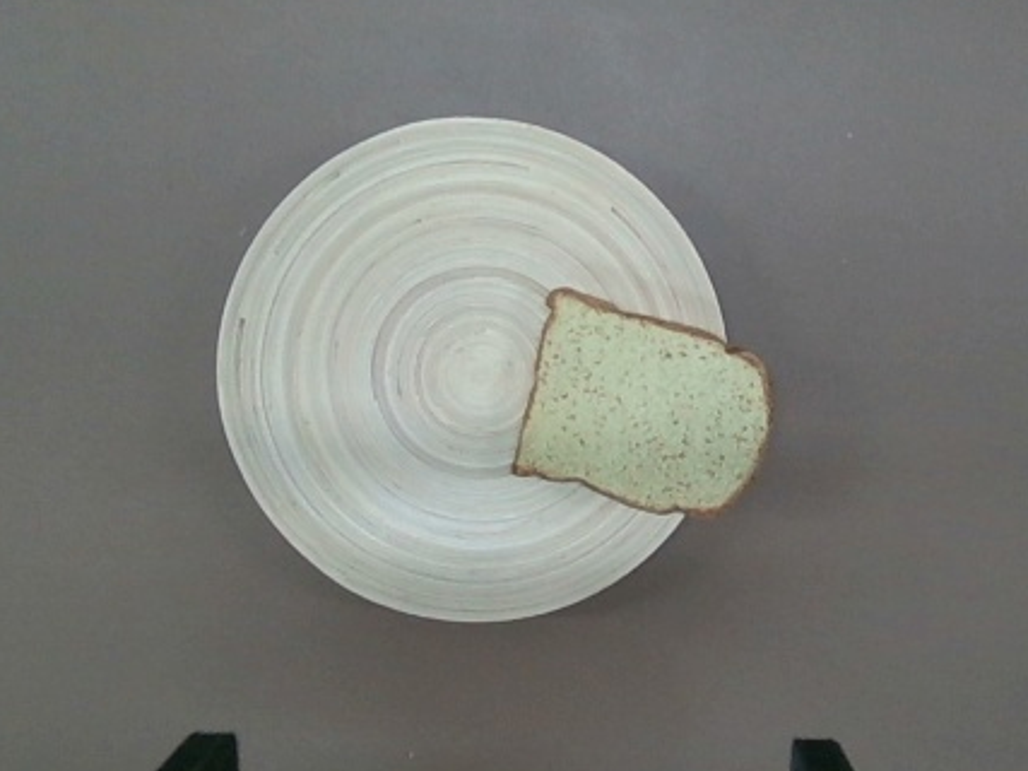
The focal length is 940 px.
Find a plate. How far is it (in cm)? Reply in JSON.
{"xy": [386, 314], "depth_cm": 56.7}
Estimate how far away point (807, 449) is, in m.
0.595
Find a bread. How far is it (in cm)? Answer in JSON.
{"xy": [648, 410], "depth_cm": 54.1}
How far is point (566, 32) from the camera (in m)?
0.549
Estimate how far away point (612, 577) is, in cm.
57.0
